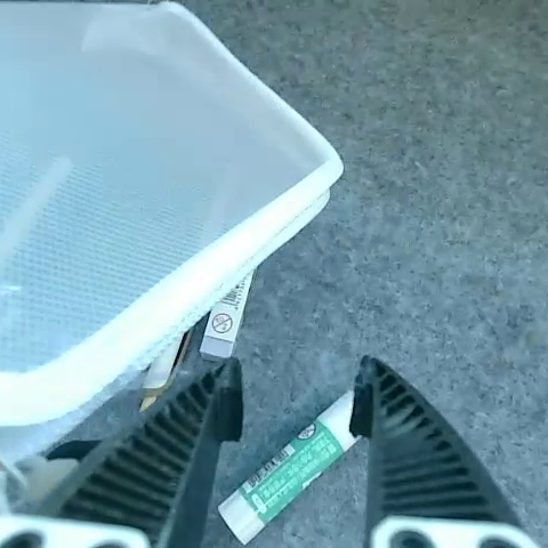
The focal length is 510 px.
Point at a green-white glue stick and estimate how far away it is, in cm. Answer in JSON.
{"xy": [284, 480], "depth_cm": 23.0}
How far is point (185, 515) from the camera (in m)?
0.088
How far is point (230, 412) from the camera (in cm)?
11.6
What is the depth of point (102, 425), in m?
0.251
